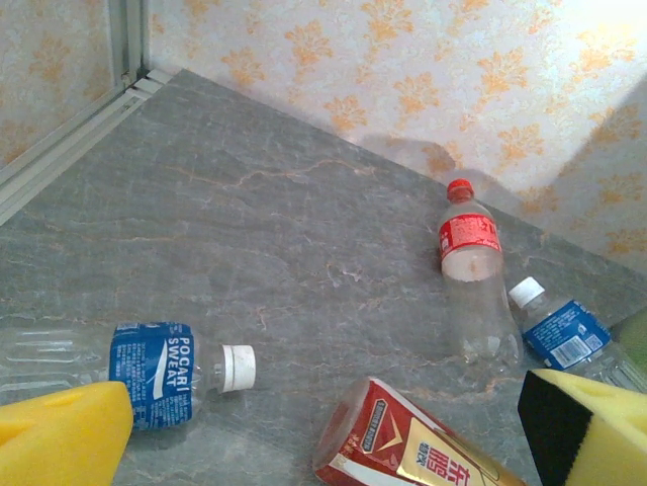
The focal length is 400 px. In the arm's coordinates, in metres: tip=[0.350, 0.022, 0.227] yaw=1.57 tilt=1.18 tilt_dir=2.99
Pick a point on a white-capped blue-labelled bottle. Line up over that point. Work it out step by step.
White-capped blue-labelled bottle: pixel (152, 365)
Where the gripper would land: below the picture
Offset right in the picture ≈ -0.051 m
Offset up in the picture ≈ 0.062 m
Picture right, in the arm's axes = (cos(yaw), sin(yaw)) = (cos(1.57), sin(1.57)) = (0.001, 1.000)
Picture up, in the arm's axes = (-sin(yaw), cos(yaw)) = (-1.000, 0.001)
Move = offset right * picture right + offset up * picture up = -0.051 * (0.001, 1.000) + 0.062 * (-1.000, 0.001) = (-0.062, -0.051) m
Goal = tip + move = (0.350, 0.022) + (-0.062, -0.051) = (0.288, -0.029) m
Distance to move = sqrt((-0.062)^2 + (-0.051)^2) = 0.080 m
Already lined up (within 0.02 m)? 0.080 >= 0.02, so no
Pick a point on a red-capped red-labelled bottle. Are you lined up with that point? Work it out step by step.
Red-capped red-labelled bottle: pixel (470, 238)
Where the gripper would land: below the picture
Offset right in the picture ≈ 0.216 m
Offset up in the picture ≈ 0.236 m
Picture right, in the arm's axes = (cos(yaw), sin(yaw)) = (cos(1.57), sin(1.57)) = (0.001, 1.000)
Picture up, in the arm's axes = (-sin(yaw), cos(yaw)) = (-1.000, 0.001)
Move = offset right * picture right + offset up * picture up = 0.216 * (0.001, 1.000) + 0.236 * (-1.000, 0.001) = (-0.236, 0.216) m
Goal = tip + move = (0.350, 0.022) + (-0.236, 0.216) = (0.114, 0.238) m
Distance to move = sqrt((-0.236)^2 + 0.216^2) = 0.320 m
Lined up (within 0.02 m)? 0.320 >= 0.02, so no
